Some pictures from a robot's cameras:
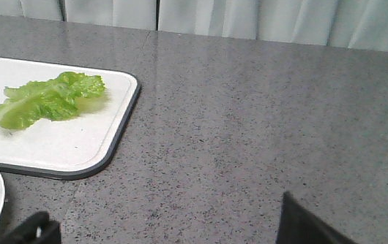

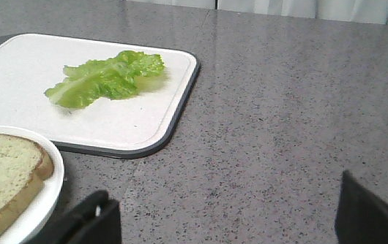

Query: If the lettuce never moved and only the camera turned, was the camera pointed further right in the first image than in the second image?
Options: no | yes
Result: yes
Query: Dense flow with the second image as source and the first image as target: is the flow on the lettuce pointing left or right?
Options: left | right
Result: left
